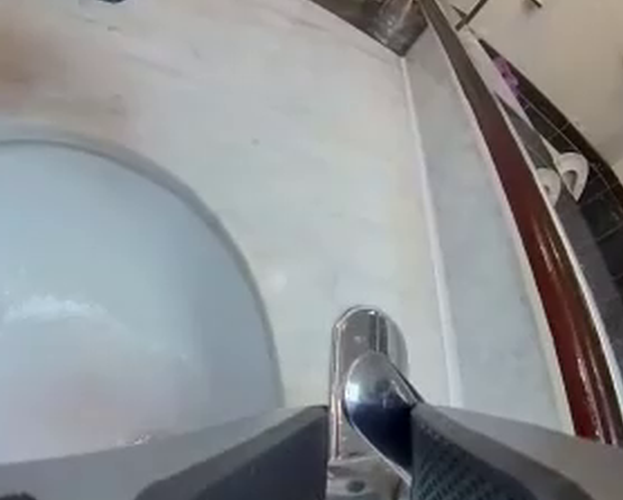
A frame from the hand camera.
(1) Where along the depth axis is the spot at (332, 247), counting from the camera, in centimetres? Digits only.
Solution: 29.3
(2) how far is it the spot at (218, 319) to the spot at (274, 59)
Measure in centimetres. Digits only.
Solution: 35.6
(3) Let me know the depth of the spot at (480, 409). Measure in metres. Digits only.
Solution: 0.235
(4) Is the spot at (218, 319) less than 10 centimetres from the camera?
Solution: no
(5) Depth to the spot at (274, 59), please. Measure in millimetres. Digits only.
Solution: 417
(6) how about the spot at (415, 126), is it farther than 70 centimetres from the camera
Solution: no
